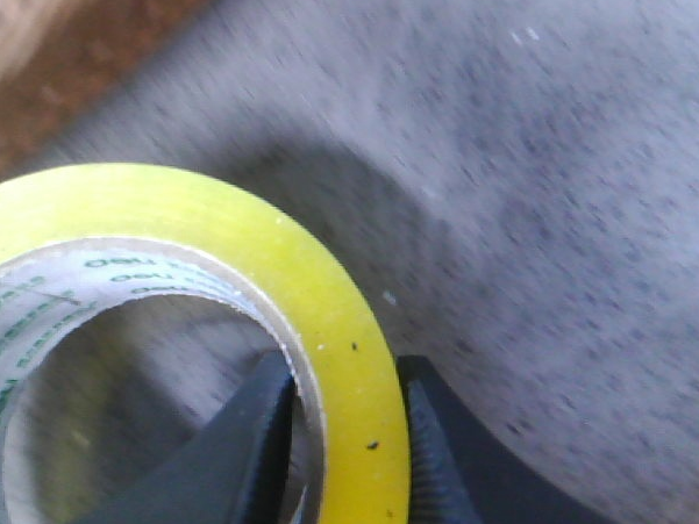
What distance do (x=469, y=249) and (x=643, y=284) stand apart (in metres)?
0.044

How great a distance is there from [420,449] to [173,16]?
15.5 centimetres

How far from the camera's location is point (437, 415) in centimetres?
8.7

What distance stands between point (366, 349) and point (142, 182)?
0.049 m

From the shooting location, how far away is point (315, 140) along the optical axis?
0.167m

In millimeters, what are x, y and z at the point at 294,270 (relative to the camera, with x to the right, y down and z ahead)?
(-10, 1, 100)

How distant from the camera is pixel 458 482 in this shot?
2.73 inches

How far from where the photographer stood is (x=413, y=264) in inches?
6.16

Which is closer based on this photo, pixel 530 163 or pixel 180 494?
pixel 180 494

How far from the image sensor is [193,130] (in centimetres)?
17.2

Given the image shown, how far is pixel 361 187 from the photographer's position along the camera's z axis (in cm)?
16.2

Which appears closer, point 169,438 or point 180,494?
point 180,494

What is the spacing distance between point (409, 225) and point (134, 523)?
11.3 centimetres

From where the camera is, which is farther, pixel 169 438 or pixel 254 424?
pixel 169 438

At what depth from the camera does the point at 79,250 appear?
0.319 ft

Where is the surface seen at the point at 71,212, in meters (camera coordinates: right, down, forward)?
(-0.047, -0.009, 0.098)

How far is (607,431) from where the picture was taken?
0.143 meters

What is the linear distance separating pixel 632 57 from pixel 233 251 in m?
0.129

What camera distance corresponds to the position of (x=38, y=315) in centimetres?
11.9

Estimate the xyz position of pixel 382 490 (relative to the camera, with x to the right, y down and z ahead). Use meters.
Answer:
(0.005, 0.036, 0.092)
